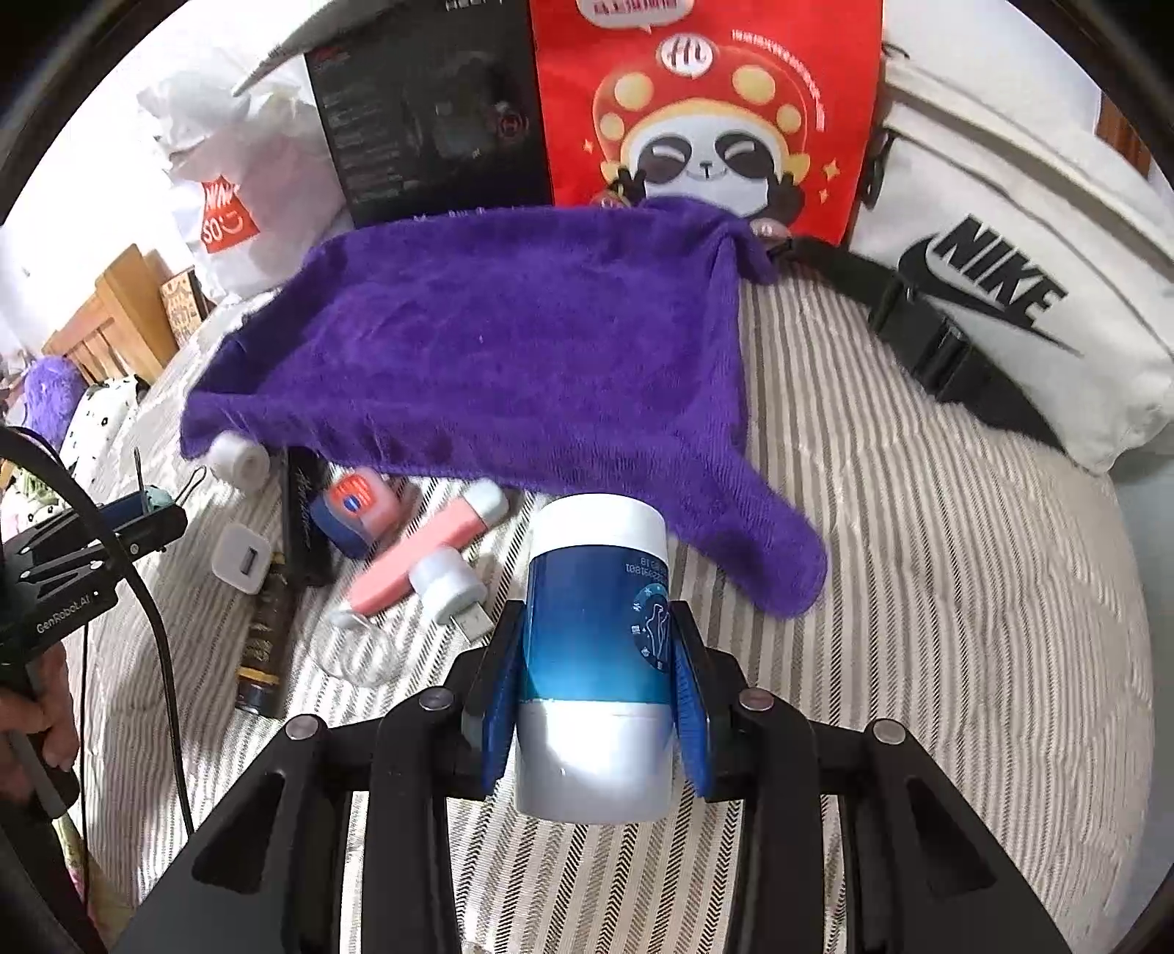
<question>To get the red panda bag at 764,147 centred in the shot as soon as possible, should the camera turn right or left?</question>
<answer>right</answer>
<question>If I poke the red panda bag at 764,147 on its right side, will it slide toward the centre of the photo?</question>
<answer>yes</answer>
